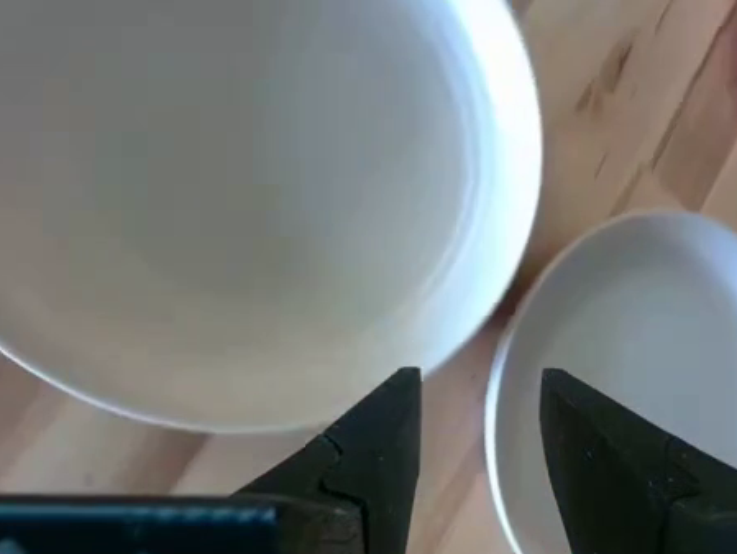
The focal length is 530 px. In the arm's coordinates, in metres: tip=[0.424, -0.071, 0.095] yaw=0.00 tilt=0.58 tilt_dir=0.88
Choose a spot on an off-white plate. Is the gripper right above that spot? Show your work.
Off-white plate: at (652, 395)
Going straight down, the gripper lands at: (365, 372)
Error right in the picture ≈ 0.143 m
Error up in the picture ≈ -0.015 m
Picture right, in the arm's axes = (cos(yaw), sin(yaw)) = (cos(0.00), sin(0.00)) = (1.000, 0.000)
Picture up, in the arm's axes = (-sin(yaw), cos(yaw)) = (0.000, 1.000)
Move = error right × picture right + error up × picture up = 0.143 × (1.000, 0.000) + (-0.015) × (0.000, 1.000) = (0.143, -0.015) m
Target = tip + move = (0.424, -0.071) + (0.143, -0.015) = (0.567, -0.086) m
Length of the move = √(0.143² + (-0.015)²) = 0.144 m
Lined up (within 0.02 m)? 0.144 ≥ 0.02, so no
